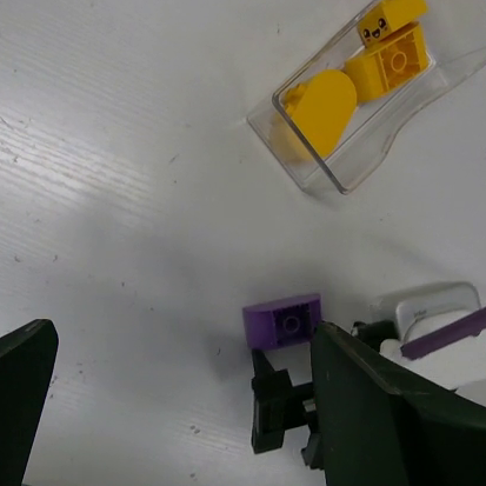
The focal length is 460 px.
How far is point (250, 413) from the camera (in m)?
0.379
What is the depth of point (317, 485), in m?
0.403
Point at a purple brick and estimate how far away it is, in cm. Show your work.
Location: (286, 323)
Edge pixels: (244, 331), (320, 315)
Span in pixels = √((320 - 244)² + (331 - 315)²) = 78 px
Real span ≈ 6.1 cm
Distance = focal length · real span / span in pixels = 460 · 6.1 / 78 = 36.0 cm
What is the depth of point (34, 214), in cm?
32.3
